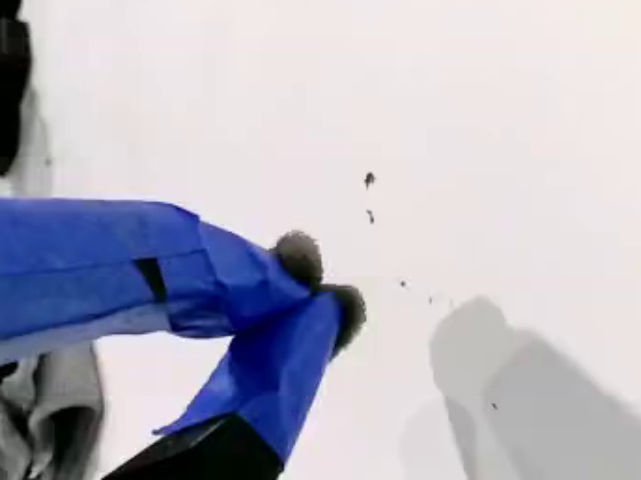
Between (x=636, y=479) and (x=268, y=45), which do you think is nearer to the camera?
(x=636, y=479)

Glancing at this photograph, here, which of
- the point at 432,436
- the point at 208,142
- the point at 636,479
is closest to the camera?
the point at 636,479

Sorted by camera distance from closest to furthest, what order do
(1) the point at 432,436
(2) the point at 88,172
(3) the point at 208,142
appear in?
1. (1) the point at 432,436
2. (3) the point at 208,142
3. (2) the point at 88,172

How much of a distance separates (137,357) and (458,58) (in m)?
0.175

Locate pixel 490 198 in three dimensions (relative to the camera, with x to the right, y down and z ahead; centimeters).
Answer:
(3.0, -0.7, 14.9)

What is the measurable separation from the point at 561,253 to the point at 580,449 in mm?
30

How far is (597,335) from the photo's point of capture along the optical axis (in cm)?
12.5

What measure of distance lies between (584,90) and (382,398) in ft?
0.239

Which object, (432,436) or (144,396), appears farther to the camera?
(144,396)

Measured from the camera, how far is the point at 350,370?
18.0 centimetres

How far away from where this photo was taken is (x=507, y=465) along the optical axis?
0.452 ft

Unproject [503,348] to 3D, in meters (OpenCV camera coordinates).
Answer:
(0.031, 0.018, 0.142)

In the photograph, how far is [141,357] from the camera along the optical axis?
0.950ft

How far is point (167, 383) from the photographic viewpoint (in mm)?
268

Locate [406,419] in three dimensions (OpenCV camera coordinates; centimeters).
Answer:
(1.6, 3.4, 16.2)

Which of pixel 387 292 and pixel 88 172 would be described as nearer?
pixel 387 292

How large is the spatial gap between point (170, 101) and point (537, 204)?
0.599ft

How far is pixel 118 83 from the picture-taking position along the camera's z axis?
1.158 feet

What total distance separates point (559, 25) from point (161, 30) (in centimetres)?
20.3

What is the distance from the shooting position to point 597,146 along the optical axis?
0.424 ft

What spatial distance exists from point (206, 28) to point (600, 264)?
18.2 centimetres

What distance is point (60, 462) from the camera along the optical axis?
1.107ft

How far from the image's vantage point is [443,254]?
15.8 cm
